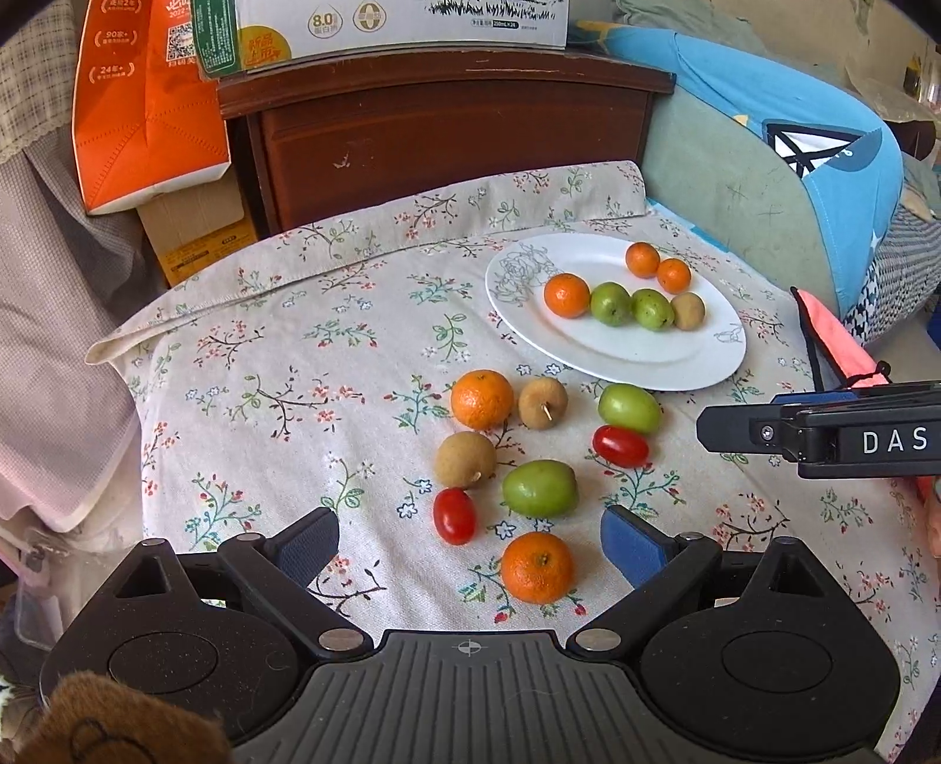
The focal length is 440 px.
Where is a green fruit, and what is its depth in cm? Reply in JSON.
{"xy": [537, 489], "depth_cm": 19.0}
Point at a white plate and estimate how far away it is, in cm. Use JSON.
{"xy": [671, 359], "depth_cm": 27.5}
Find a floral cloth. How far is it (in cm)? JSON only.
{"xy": [289, 380], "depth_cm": 26.1}
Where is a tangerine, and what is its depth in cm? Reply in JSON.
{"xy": [537, 569], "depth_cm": 16.5}
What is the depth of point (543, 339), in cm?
26.9
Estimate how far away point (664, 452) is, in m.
0.228
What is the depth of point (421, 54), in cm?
27.1
